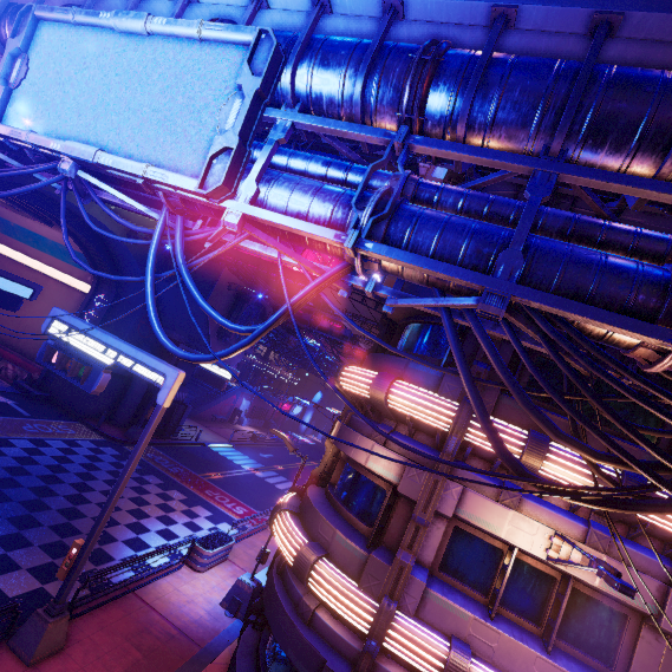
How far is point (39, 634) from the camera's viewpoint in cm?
885

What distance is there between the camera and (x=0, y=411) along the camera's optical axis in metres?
21.7

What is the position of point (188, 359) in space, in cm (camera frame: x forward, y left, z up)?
(786, 303, -49)

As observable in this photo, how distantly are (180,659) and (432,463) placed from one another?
9.00m

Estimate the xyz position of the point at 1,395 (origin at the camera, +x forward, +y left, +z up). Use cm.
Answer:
(2418, 2097, -372)

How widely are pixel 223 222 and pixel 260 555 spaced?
1231 cm

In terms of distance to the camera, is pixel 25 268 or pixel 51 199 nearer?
pixel 51 199

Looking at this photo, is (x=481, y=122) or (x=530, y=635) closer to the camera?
(x=481, y=122)

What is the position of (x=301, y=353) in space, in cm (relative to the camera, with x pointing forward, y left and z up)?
(4655, 415, -219)

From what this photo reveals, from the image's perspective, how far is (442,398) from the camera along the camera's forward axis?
8958 millimetres

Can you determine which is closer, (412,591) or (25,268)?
(412,591)

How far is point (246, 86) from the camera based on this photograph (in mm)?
6582

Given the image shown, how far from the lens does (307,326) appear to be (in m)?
41.9

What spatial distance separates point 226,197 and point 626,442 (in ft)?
32.2

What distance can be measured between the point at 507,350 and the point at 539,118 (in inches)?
216

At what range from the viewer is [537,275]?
5812mm

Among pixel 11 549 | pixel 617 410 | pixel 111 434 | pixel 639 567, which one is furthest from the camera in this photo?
pixel 111 434

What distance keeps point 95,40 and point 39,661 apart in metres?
14.0

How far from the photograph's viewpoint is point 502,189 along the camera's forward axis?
34.4 feet

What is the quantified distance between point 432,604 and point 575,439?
5.16 meters

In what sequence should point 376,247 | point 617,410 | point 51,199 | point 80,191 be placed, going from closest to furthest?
1. point 376,247
2. point 617,410
3. point 80,191
4. point 51,199

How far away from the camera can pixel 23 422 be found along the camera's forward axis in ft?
71.0

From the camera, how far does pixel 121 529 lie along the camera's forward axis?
15.7m
